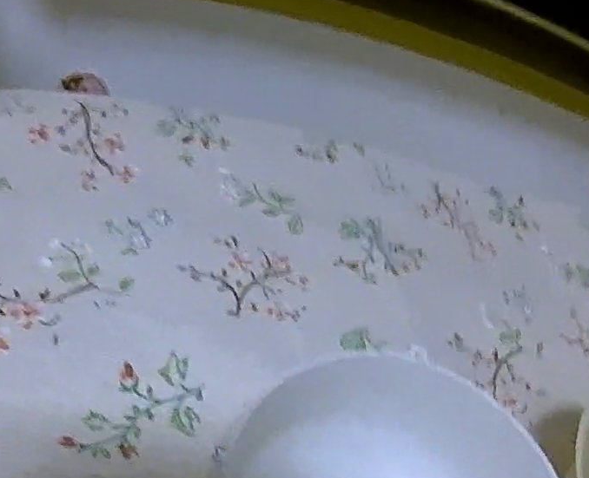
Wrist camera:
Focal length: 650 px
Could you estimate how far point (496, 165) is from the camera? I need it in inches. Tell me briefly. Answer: The distance from the camera to point (496, 165) is 16.5 inches.
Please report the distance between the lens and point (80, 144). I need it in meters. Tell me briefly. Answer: In camera coordinates, point (80, 144) has a depth of 0.290 meters.
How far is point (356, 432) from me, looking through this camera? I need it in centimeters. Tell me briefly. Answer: In this image, the depth of point (356, 432) is roughly 19.3 centimeters.
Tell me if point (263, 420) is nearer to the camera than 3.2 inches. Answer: No
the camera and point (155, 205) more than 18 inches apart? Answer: No
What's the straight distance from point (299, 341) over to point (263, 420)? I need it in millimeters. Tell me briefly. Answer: In the real scene, point (299, 341) and point (263, 420) are separated by 80 millimeters, point to point.
